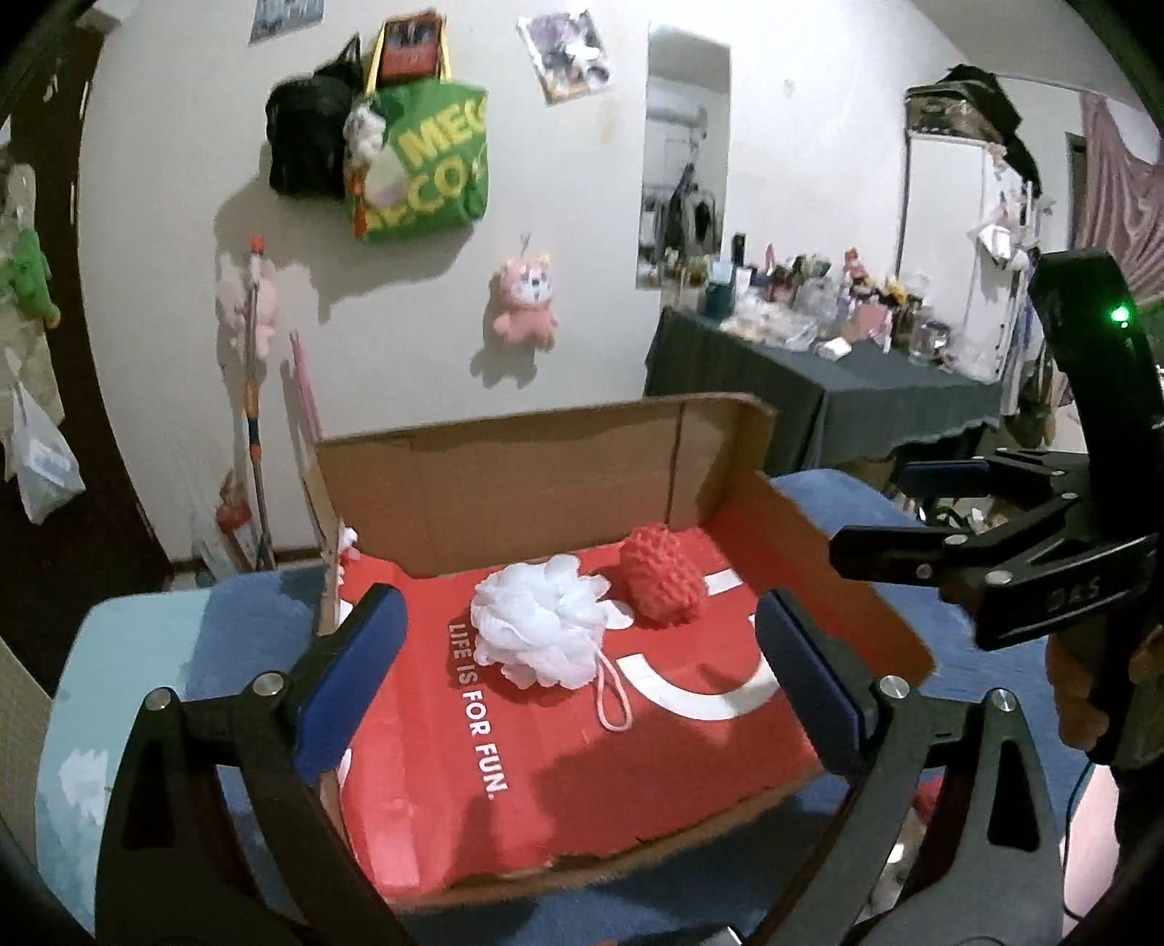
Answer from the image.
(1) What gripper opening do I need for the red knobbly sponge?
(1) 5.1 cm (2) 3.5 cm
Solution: (1)
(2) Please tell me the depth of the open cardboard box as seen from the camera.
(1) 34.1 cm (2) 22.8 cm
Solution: (1)
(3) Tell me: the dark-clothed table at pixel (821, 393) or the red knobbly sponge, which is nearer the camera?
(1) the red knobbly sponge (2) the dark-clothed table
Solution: (1)
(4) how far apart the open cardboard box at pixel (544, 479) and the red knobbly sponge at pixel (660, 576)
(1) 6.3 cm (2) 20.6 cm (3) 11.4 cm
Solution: (3)
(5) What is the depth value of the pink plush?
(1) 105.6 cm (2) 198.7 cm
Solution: (1)
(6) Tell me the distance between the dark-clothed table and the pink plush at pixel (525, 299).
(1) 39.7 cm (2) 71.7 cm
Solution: (2)
